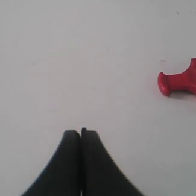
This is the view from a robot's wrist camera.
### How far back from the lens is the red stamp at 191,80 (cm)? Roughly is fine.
Around 29 centimeters.

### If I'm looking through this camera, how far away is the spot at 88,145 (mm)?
Somewhere near 102 millimeters.

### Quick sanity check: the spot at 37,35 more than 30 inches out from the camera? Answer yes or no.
No.

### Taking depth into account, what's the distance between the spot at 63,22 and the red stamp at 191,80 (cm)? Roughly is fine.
approx 17 centimeters

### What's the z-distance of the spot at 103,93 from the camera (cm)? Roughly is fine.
I'd estimate 30 centimeters.

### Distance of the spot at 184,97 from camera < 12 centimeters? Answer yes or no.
No.

